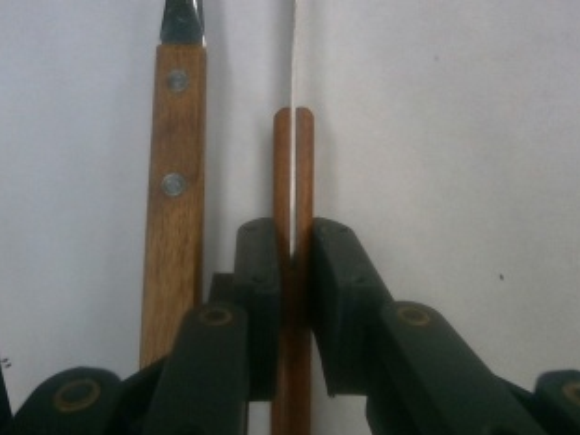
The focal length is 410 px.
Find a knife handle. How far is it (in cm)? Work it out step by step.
Pixel: (175, 186)
Endpoints: (147, 205), (203, 207)
Size in the image = √((203 − 147)² + (207 − 205)²) = 56 px
Real size ≈ 1.4 cm
Depth = focal length × real size ÷ size in the image = 410 × 1.4 ÷ 56 = 10.2 cm
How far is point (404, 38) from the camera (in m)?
0.12
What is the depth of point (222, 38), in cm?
11.8
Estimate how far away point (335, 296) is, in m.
0.07
